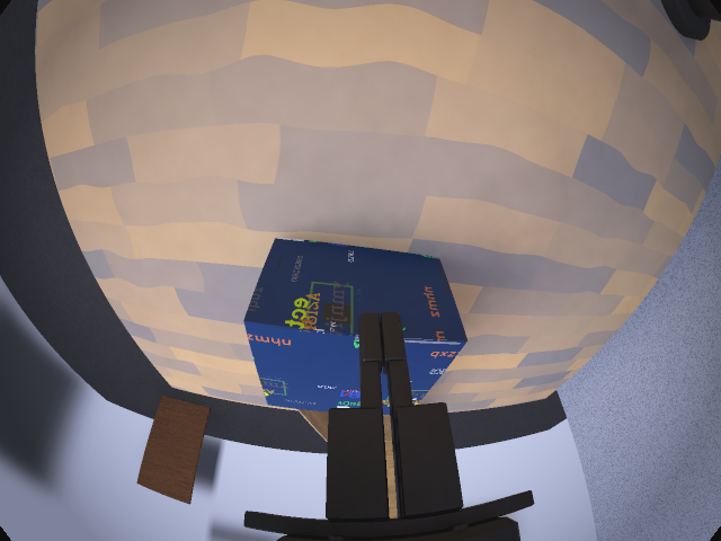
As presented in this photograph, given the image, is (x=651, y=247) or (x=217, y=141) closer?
(x=217, y=141)

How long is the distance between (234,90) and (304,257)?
4.66 inches

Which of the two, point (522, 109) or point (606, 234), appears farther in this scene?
point (606, 234)

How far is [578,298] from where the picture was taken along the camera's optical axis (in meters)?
0.249

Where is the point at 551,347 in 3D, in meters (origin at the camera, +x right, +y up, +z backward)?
(0.272, -0.110, -0.315)

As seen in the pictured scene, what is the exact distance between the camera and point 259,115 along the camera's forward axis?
0.139m

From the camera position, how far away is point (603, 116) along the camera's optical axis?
12.4 cm

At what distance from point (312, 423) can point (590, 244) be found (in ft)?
1.242

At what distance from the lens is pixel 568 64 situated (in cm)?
10.7

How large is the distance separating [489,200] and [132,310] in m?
0.396

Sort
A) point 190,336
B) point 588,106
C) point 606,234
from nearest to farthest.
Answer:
point 588,106 < point 606,234 < point 190,336

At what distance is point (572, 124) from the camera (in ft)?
0.438

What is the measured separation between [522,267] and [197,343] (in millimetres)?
366

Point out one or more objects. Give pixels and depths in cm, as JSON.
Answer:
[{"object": "box", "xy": [326, 310], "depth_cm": 15.0}]

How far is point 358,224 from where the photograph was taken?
0.627 feet

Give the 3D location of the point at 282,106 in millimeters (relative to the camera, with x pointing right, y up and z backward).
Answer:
(-46, 96, -137)

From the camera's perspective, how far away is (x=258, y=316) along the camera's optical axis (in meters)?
0.138

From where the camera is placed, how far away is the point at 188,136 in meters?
0.142
